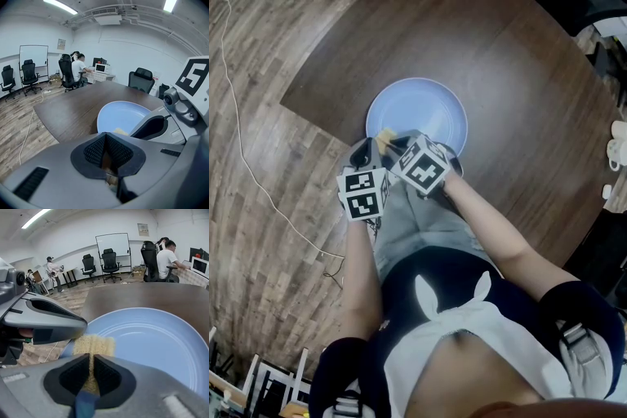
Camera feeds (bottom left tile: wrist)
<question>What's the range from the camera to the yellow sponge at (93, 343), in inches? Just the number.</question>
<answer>4.4</answer>
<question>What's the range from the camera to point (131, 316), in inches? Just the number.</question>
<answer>6.0</answer>
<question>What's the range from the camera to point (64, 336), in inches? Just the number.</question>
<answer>3.3</answer>
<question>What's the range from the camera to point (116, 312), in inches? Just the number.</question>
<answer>5.9</answer>
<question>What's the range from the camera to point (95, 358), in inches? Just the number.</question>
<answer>3.6</answer>
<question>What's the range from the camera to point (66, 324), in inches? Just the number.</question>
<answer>3.2</answer>
